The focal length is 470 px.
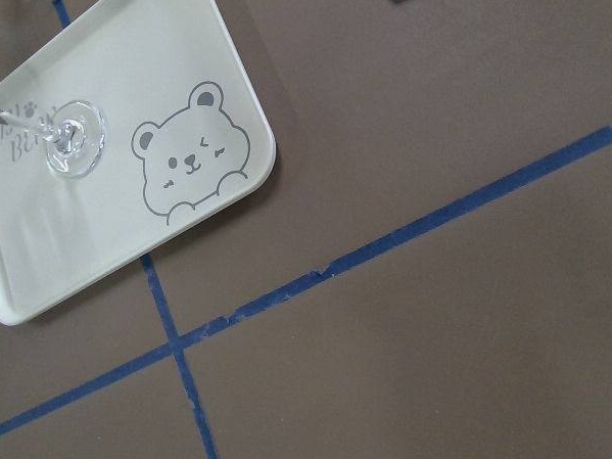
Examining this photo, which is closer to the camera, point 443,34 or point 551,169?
point 551,169

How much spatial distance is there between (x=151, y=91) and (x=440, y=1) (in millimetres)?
234

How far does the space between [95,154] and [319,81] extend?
208 millimetres

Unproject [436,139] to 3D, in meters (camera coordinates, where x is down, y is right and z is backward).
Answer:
(-0.058, 0.084, -0.304)

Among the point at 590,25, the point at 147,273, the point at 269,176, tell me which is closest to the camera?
the point at 590,25

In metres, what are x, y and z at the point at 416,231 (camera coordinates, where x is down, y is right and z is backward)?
(0.001, 0.071, -0.304)

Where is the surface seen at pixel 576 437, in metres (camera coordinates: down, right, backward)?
(0.115, 0.149, -0.263)

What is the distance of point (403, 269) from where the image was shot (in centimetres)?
30.5

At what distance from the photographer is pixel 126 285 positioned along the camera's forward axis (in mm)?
386

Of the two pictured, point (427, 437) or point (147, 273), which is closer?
point (427, 437)

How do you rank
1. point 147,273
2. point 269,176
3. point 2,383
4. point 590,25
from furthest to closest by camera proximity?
point 2,383, point 147,273, point 269,176, point 590,25

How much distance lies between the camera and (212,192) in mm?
359

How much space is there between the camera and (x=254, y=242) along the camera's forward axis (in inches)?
13.59

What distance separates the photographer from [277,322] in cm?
33.4

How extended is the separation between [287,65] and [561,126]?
188mm

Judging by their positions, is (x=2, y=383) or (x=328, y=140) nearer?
(x=328, y=140)

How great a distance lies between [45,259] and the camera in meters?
0.418

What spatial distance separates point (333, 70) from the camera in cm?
33.4

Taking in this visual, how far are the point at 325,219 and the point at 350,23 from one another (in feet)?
0.459

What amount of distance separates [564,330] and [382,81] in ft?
0.626

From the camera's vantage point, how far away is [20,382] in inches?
16.56

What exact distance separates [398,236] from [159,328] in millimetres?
199

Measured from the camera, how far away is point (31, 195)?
43.3cm
